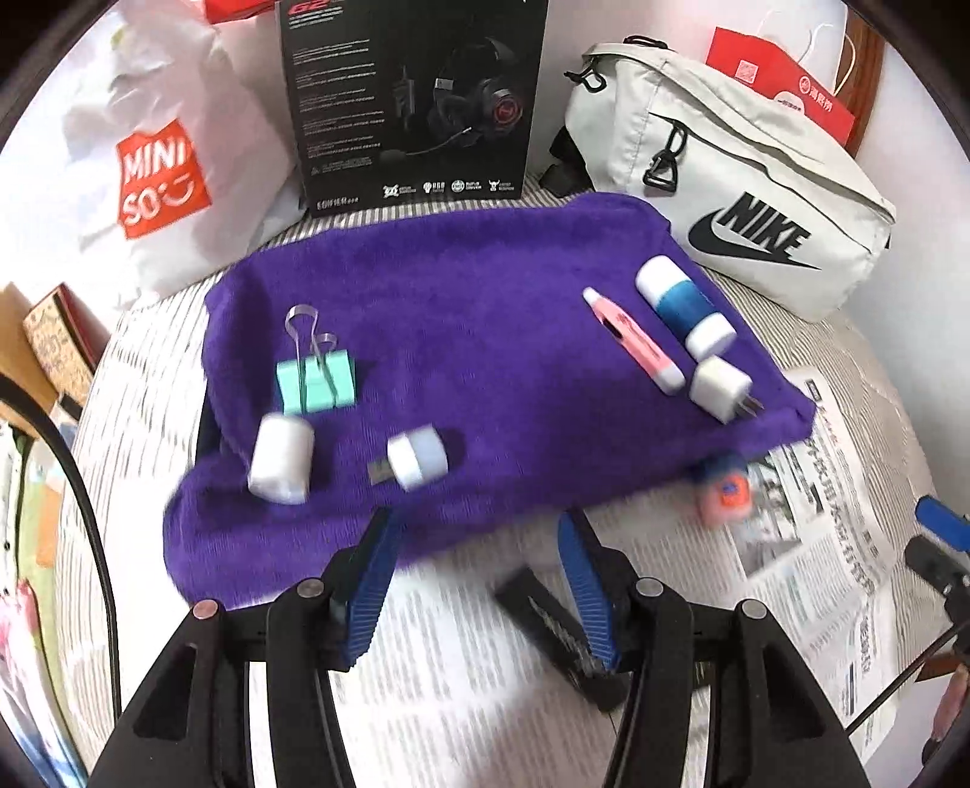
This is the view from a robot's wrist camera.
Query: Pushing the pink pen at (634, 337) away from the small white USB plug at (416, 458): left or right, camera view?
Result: Right.
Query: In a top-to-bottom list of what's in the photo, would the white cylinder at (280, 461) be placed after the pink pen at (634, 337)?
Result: Yes.
